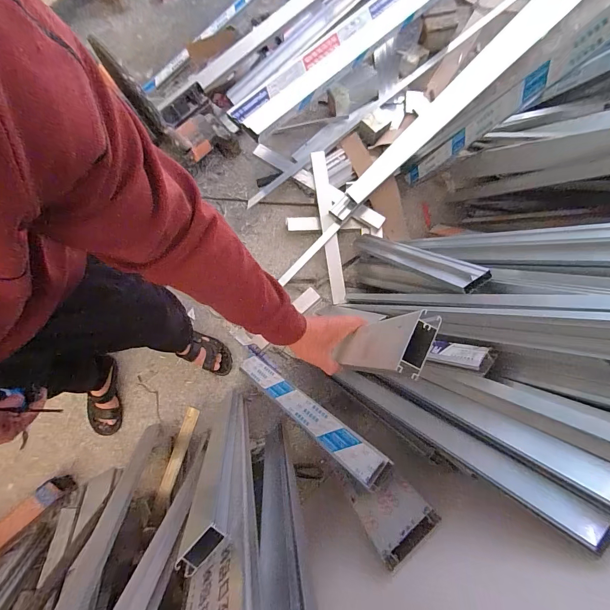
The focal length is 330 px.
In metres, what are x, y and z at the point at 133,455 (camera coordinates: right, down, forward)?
(-0.571, 0.505, 1.103)

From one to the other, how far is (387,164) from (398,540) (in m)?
1.246

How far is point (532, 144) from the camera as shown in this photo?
3.351 ft

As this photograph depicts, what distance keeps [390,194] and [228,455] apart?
1.089 meters

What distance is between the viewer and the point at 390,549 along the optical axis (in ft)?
1.815

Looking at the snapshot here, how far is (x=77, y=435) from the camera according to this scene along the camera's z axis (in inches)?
45.88

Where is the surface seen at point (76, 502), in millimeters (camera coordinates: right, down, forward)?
(-754, 653, 1090)

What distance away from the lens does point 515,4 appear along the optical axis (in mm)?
1465

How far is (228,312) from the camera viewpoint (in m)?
0.454

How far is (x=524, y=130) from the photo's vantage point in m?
1.175

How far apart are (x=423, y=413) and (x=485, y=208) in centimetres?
91.2

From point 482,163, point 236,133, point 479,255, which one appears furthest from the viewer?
point 236,133

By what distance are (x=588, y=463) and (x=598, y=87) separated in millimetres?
1230

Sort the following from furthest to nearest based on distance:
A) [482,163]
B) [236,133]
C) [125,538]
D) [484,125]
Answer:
[236,133], [482,163], [125,538], [484,125]

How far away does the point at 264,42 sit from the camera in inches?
54.77

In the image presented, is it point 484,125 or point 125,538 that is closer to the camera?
point 484,125

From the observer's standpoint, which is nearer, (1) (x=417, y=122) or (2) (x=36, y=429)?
(2) (x=36, y=429)

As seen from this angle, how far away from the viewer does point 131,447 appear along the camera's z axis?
44.67 inches

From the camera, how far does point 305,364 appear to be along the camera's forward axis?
1.179m

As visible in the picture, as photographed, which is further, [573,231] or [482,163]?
[482,163]

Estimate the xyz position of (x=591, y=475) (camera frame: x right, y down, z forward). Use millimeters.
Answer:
(314, 187, 355)

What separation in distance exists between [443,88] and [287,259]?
0.970 metres

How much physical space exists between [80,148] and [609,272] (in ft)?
2.229
